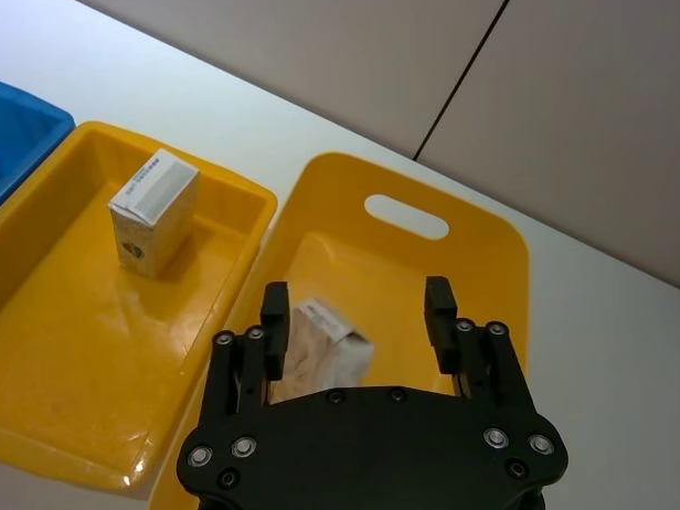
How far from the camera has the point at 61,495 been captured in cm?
29.5

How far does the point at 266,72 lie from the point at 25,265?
12.62 inches

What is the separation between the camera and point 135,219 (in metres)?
0.293

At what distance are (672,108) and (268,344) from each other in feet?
1.290

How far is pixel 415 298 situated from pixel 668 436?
11.76 inches

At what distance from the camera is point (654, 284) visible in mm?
534

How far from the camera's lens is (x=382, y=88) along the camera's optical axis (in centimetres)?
46.2

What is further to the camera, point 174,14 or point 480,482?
point 174,14

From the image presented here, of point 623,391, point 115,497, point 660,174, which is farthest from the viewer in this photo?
point 623,391

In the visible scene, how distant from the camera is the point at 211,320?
1.009ft

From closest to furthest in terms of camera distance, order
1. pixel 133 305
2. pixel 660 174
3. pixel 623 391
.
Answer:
pixel 133 305, pixel 660 174, pixel 623 391

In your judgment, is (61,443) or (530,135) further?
(530,135)

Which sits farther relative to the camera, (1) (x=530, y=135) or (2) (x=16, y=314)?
(1) (x=530, y=135)

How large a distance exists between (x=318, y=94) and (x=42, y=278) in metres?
0.336

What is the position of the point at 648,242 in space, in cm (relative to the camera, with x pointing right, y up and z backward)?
(34.8, 1.4, -48.4)

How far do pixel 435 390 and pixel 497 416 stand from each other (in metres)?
0.296

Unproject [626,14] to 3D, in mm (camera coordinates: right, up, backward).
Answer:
(212, 178, -317)

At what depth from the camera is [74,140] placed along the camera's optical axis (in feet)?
1.127

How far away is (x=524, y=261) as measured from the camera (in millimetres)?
343

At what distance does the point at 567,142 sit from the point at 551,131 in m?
0.020

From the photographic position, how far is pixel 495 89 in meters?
0.409

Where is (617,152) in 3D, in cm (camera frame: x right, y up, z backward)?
(26.2, 9.6, -40.5)

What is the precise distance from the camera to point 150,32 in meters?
0.518
